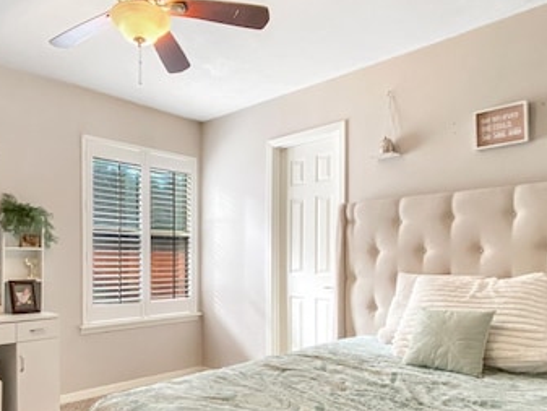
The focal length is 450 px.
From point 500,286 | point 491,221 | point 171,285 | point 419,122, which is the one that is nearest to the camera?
point 500,286

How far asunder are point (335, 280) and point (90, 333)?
2.00 meters

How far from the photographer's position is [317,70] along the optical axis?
3492 mm

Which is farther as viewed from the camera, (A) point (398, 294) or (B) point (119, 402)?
(A) point (398, 294)

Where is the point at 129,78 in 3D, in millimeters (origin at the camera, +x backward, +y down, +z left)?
(-3472, -928, 1108)

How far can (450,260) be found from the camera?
9.12 ft

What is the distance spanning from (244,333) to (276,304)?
1.46ft

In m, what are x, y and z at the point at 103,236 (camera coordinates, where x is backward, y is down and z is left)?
(-3.62, 0.26, 1.43)

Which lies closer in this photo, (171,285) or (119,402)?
(119,402)

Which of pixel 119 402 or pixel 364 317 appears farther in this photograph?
pixel 364 317

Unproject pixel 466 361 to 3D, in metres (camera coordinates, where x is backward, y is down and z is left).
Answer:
(-1.94, 0.67, -0.79)

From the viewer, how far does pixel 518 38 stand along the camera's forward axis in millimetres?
2873

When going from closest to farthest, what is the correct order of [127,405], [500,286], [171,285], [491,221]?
[127,405] → [500,286] → [491,221] → [171,285]

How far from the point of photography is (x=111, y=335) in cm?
357

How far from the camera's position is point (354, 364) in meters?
2.02

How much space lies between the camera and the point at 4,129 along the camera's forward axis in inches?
123

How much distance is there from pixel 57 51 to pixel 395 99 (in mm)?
2242

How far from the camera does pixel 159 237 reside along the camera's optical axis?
4080 mm

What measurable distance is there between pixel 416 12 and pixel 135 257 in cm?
268

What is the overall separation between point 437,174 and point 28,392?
2983 millimetres

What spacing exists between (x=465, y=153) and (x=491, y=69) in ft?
1.54

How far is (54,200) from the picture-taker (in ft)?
10.9

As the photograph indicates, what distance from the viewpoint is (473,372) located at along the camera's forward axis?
6.27 feet
